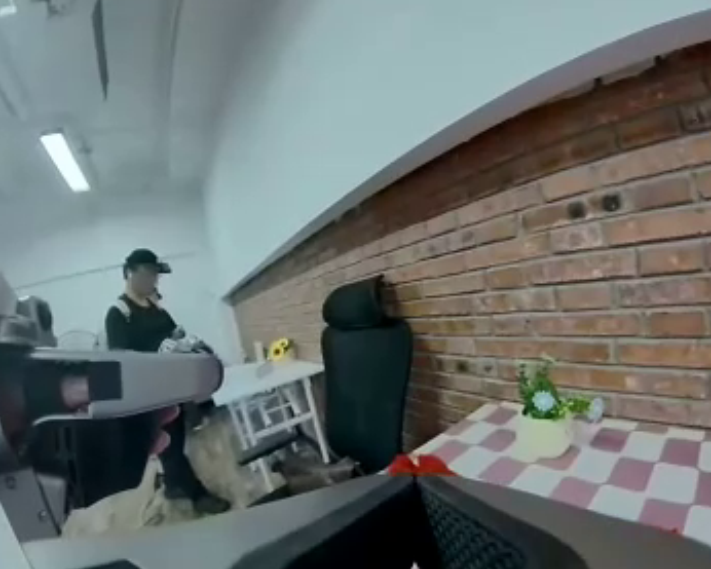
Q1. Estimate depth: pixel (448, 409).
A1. 90.0 cm

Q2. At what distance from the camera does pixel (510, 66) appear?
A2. 45.7 cm

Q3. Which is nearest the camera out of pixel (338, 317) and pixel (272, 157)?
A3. pixel (338, 317)

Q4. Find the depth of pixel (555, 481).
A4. 36.2 cm

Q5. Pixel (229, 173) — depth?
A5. 248.8 cm

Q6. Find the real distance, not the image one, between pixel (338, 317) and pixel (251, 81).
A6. 161.9 cm

